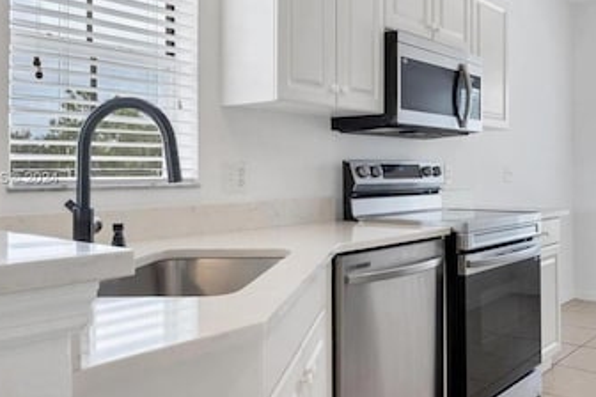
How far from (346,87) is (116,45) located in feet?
2.83

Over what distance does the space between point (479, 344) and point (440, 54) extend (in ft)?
4.50

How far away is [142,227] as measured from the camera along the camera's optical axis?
2151mm

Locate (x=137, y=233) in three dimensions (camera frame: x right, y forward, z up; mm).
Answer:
(-519, 2138, -112)

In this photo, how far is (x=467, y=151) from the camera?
372 cm

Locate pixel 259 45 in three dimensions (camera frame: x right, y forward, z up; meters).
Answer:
(-0.13, 2.26, 0.56)

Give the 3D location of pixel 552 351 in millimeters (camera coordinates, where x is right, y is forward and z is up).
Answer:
(1433, 3259, -868)

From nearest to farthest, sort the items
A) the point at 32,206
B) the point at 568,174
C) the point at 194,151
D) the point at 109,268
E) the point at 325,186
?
1. the point at 109,268
2. the point at 32,206
3. the point at 194,151
4. the point at 325,186
5. the point at 568,174

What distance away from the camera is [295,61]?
2.26 metres

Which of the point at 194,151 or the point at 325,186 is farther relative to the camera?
the point at 325,186

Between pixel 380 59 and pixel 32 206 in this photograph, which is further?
pixel 380 59

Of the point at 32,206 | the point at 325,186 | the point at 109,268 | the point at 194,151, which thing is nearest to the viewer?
the point at 109,268

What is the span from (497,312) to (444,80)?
1134 millimetres

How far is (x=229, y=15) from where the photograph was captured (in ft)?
7.75

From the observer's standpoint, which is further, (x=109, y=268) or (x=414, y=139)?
(x=414, y=139)

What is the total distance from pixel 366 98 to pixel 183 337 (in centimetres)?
186

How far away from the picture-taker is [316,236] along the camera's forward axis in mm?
2228

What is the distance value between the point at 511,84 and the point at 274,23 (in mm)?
2531

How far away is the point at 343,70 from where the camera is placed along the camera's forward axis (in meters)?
2.46

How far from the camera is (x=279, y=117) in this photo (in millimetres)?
2617

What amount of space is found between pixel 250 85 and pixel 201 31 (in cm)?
29

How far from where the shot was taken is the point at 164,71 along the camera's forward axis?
229 centimetres

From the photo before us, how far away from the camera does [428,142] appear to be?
11.3 ft
